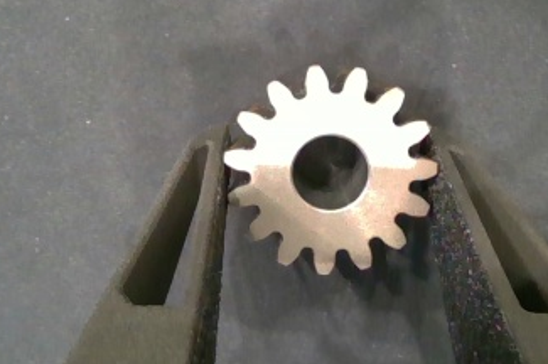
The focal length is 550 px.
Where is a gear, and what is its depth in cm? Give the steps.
Position in the image: (290, 164)
Endpoints: (276, 80), (376, 237)
Apparent size = √((376 − 276)² + (237 − 80)²) = 186 px
True size ≈ 3.7 cm
Depth = focal length × true size ÷ apparent size = 550 × 3.7 ÷ 186 = 10.9 cm
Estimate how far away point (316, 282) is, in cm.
14.0
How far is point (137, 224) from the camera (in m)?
0.14
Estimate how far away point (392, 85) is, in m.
0.13
